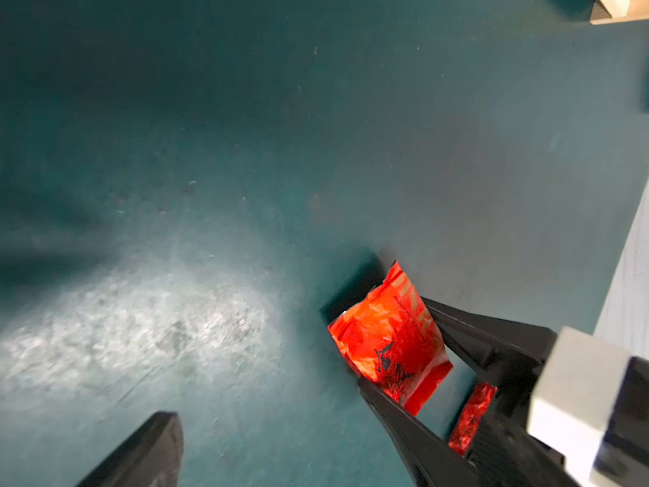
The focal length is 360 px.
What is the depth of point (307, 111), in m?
0.154
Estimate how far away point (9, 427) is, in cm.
11.7
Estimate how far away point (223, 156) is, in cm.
13.6
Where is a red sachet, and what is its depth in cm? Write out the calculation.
Location: (386, 334)
Opposite edges: (364, 377), (430, 315)
Size in the image = √((430 - 364)² + (377 - 315)²) = 91 px
Actual size ≈ 5.0 cm
Depth = focal length · actual size / size in the image = 360 · 5.0 / 91 = 19.8 cm
